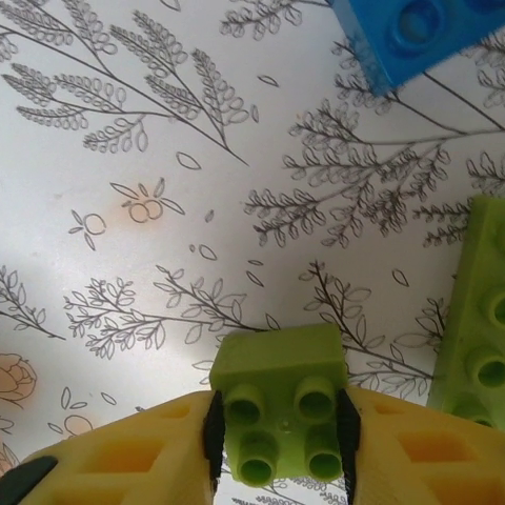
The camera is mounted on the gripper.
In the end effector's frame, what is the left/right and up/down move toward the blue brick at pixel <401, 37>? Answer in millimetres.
right: 21 millimetres, then up: 76 millimetres
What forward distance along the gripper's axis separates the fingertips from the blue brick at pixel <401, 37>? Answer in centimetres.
1.1 centimetres
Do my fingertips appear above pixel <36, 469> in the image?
yes
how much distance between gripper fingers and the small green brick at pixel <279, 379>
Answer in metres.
0.009 metres
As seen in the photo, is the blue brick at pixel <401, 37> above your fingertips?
yes
